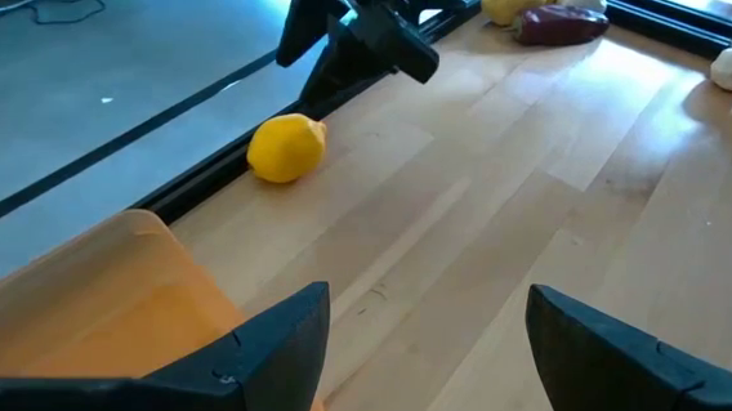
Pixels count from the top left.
Could you tell me the side and height adjustment to line the gripper up with the yellow lemon at (285, 151), in cm? Answer in a sentence.
Answer:
Depth aside, aligning with the yellow lemon at (285, 151) needs a move of 9.2 cm to the left and 0.1 cm up.
How far does the TCP still need to travel forward to reach the level of the yellow lemon at (285, 151), in cm? Answer in a sentence.
Answer:
The along-axis distance from the fingertips to the yellow lemon at (285, 151) works out to 25.3 cm.
